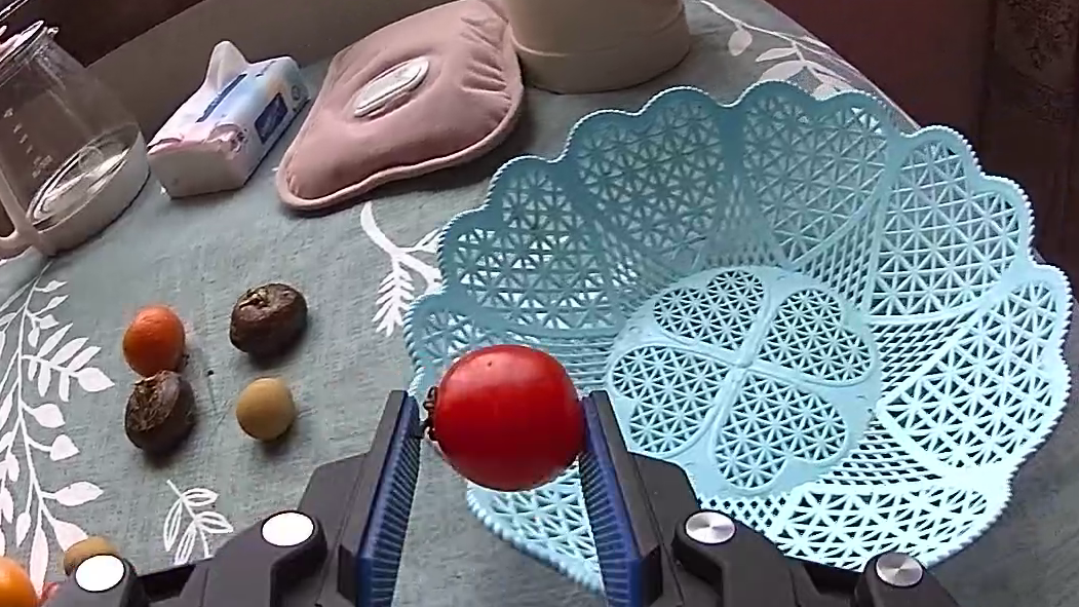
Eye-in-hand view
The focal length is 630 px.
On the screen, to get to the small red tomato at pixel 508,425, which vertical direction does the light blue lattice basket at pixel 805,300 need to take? down
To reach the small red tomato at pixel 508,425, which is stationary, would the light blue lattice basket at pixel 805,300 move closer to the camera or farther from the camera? closer
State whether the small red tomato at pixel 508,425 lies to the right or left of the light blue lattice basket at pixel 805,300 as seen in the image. left
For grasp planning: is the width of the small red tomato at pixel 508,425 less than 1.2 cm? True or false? false
